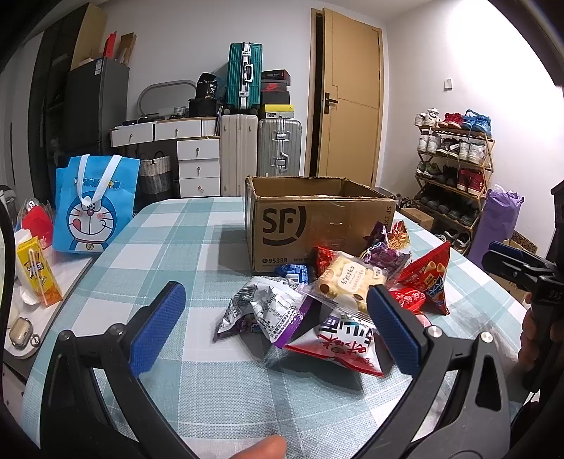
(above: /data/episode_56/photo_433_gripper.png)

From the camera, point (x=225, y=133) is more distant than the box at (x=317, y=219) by 1330 millimetres.
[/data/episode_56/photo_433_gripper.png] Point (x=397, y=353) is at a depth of 64 millimetres.
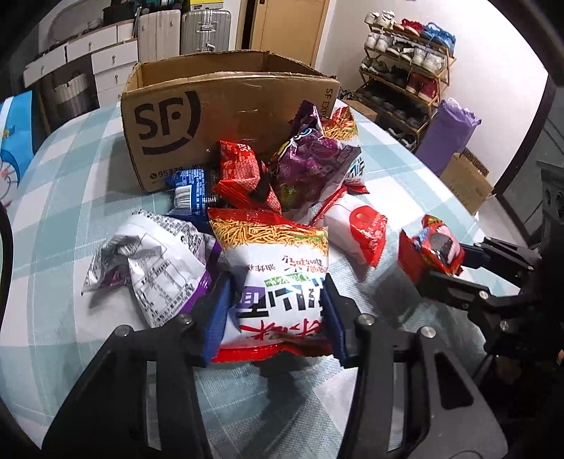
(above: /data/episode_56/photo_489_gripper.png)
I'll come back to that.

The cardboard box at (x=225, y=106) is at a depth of 169 millimetres.
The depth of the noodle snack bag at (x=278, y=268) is 103 millimetres.
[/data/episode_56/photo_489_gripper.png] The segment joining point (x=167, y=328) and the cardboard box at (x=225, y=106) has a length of 173 millimetres.
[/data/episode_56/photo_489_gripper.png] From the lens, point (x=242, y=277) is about 103 millimetres away.
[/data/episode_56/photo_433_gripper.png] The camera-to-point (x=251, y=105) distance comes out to 1622 millimetres.
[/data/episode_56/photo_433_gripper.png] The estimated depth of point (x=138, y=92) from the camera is 1588 millimetres.
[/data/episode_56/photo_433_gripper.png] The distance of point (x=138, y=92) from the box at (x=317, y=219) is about 2327 millimetres.
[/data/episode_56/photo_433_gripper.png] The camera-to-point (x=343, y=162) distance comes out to 2314 millimetres.
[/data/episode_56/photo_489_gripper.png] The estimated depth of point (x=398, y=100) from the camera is 1348 millimetres.
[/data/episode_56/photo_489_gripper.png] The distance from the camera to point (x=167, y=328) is 68 millimetres.
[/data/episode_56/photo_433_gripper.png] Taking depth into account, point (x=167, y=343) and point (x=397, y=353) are 207 millimetres apart.
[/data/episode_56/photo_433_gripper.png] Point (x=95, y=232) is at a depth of 401 millimetres.
